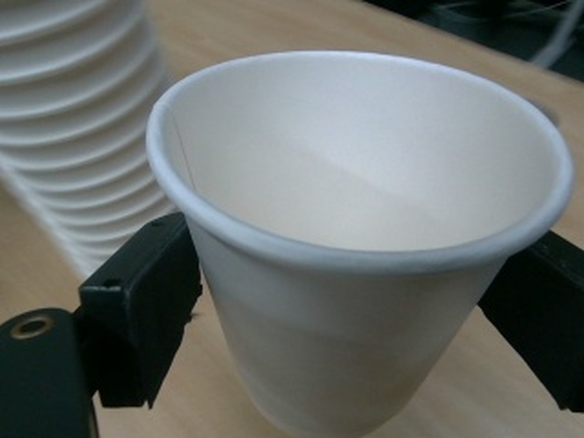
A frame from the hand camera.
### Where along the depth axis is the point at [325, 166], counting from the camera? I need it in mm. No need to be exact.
121 millimeters

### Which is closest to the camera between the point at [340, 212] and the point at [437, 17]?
The point at [340, 212]

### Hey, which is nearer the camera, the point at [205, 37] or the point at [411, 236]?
The point at [411, 236]

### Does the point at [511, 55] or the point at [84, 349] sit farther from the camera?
The point at [511, 55]

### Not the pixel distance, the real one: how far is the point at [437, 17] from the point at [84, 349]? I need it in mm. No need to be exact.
2039 millimeters

